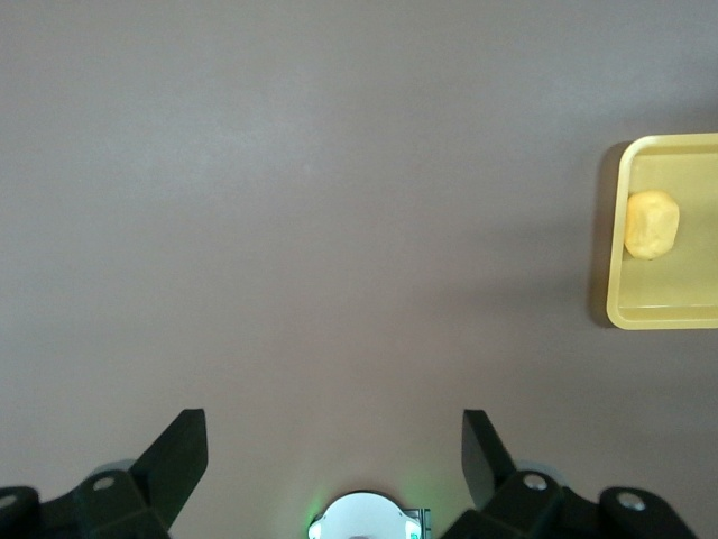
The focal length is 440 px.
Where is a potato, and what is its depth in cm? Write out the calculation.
Pixel: (652, 210)
Edges: (652, 190), (652, 258)
Apparent size = 258 - 190 = 68 px
Physical size ≈ 9.0 cm
Distance from the camera = focal length × physical size / apparent size = 440 × 9.0 / 68 = 58.2 cm
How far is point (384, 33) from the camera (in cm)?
56.5
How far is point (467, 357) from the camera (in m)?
0.654
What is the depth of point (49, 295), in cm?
67.2
